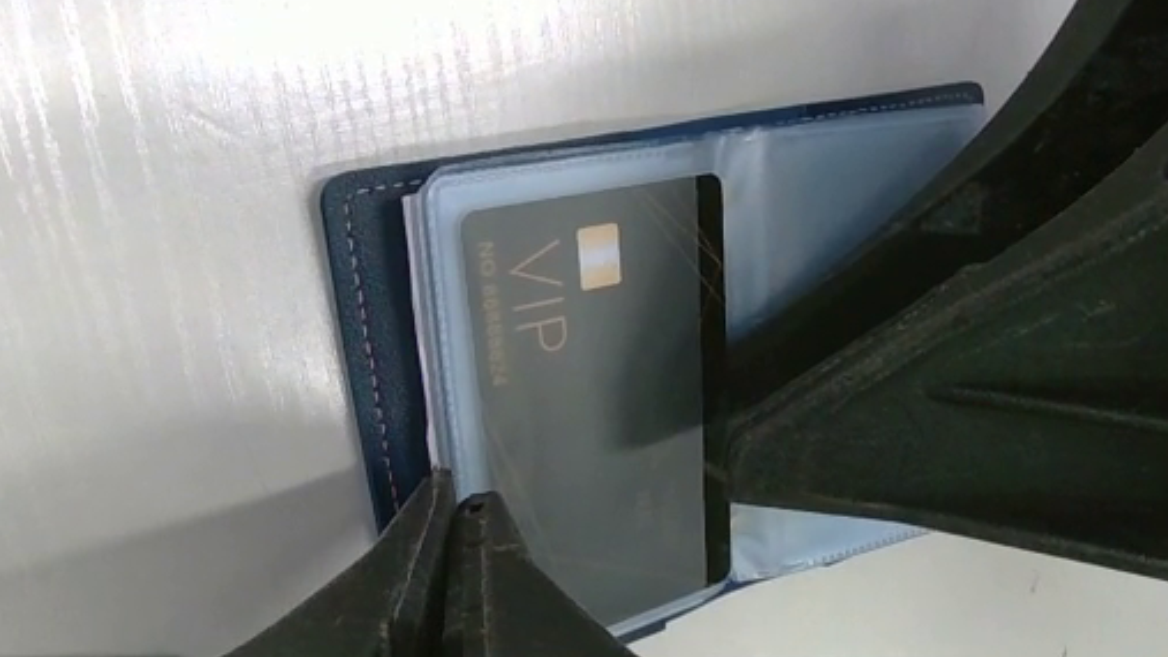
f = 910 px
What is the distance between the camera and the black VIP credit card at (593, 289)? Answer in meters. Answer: About 0.159 meters from the camera.
